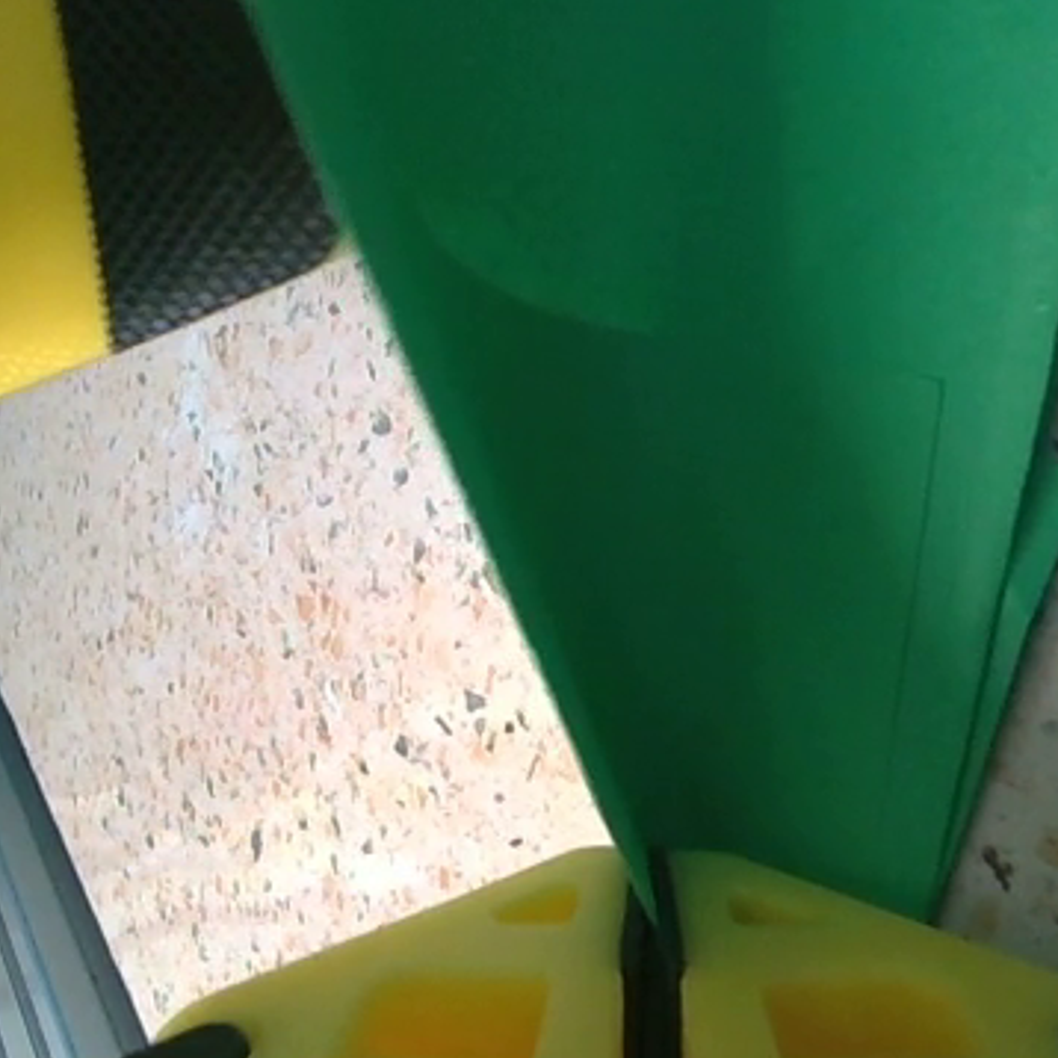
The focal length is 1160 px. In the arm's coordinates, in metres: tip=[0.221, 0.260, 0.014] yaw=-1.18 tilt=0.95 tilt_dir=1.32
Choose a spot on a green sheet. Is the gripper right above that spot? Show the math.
Green sheet: at (704, 72)
Spot straight below the gripper: (735, 880)
Offset right in the image ≈ 0.008 m (measured parallel to the ground, though from here the point appears left of the landing spot)
Offset up in the image ≈ 0.065 m
Image right, in the arm's axes = (cos(yaw), sin(yaw)) = (cos(-1.18), sin(-1.18)) = (0.381, -0.925)
Image up, in the arm's axes = (-sin(yaw), cos(yaw)) = (0.925, 0.381)
Move = offset right × image right + offset up × image up = 0.008 × (0.381, -0.925) + 0.065 × (0.925, 0.381) = (0.063, 0.017) m
Goal = tip + move = (0.221, 0.260) + (0.063, 0.017) = (0.284, 0.277) m
Distance to move = √(0.063² + 0.017²) = 0.065 m
Lined up (within 0.02 m)? 0.065 ≥ 0.02, so no
